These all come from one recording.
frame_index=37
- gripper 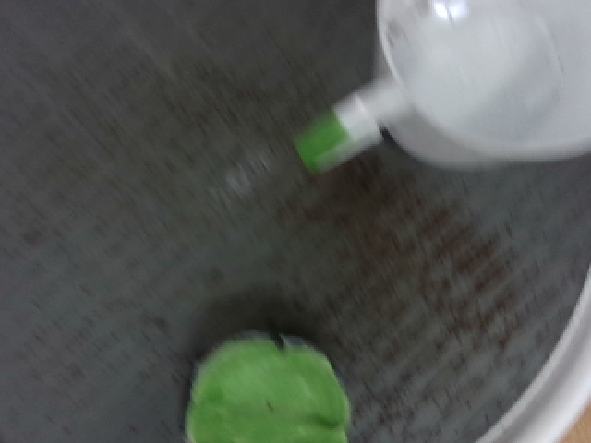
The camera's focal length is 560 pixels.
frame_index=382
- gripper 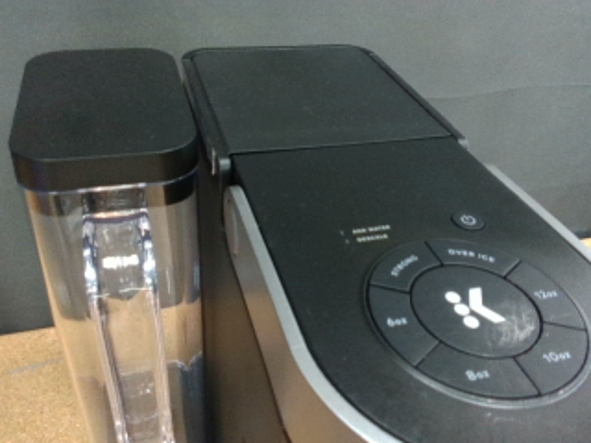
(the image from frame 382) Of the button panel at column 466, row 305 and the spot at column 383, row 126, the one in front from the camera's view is the button panel at column 466, row 305.
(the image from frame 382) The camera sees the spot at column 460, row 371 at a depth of 0.15 m.
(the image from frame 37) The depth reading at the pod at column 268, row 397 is 0.18 m.
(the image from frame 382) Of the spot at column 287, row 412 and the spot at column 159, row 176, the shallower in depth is the spot at column 287, row 412.
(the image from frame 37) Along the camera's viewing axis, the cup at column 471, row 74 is 0.20 m out.
